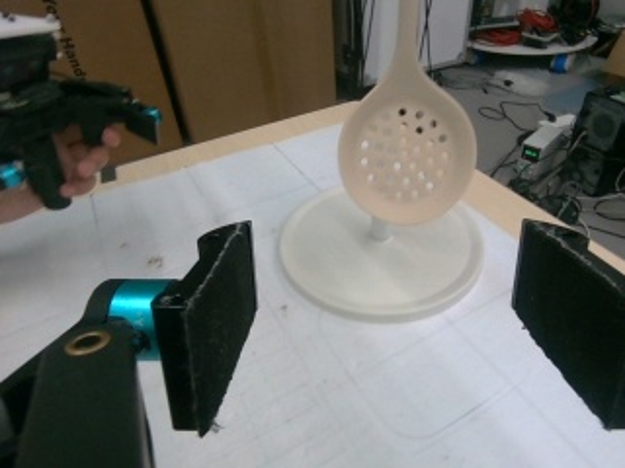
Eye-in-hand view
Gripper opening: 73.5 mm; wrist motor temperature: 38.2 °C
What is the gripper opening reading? The gripper opening reads 73.5 mm.
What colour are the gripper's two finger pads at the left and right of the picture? The finger pads are black.
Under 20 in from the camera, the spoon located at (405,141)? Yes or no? yes
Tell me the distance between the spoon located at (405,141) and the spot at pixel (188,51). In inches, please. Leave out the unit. 65.8
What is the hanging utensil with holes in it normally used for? It is used for lifting food out of liquid while letting the liquid drain away.
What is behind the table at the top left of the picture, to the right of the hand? Brown cardboard
